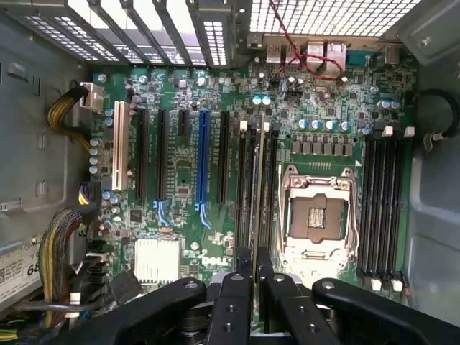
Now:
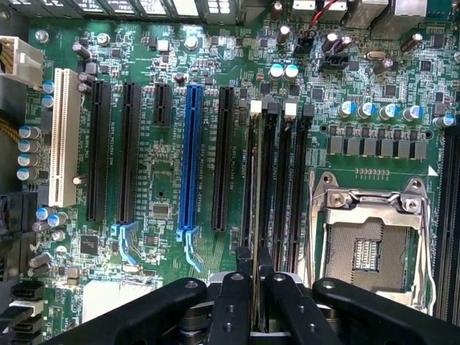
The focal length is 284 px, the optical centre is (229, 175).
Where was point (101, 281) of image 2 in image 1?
[145, 239]
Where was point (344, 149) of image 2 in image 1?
[301, 149]
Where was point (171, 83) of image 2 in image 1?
[188, 108]
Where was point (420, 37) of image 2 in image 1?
[345, 79]
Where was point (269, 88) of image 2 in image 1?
[253, 111]
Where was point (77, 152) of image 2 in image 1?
[127, 154]
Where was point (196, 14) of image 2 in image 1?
[204, 64]
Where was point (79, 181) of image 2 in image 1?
[131, 173]
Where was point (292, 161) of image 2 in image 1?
[268, 158]
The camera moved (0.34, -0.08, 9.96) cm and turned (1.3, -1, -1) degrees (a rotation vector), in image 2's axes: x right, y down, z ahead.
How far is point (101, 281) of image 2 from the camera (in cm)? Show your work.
Same point in image 1: (145, 239)
Lens distortion: small
Without the rotation = (145, 239) rotated by (-1.3, 1, 1) degrees = (149, 244)
Parallax in x = 149 − 101 = 48 px
Pixels from centre = 149 − 229 = -80 px
Depth = (focal length × move right − pixels from centre × move ahead) / parallax = (284 × 0.34 − (-80) × 9.96) / 48 = (96.56 − (-796.8)) / 48 = 893.36 / 48 = 18.6 cm
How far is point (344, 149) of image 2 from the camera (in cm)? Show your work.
Same point in image 1: (301, 149)
Lens distortion: small
Without the rotation = (301, 149) rotated by (-1.3, 1, 1) degrees = (307, 157)
Parallax in x = 307 − 344 = -37 px
Pixels from centre = 307 − 229 = 78 px
Depth = (focal length × move right − pixels from centre × move ahead) / parallax = (284 × 0.34 − 78 × 9.96) / (-37) = (96.56 − 776.88) / (-37) = -680.32 / (-37) = 18.4 cm
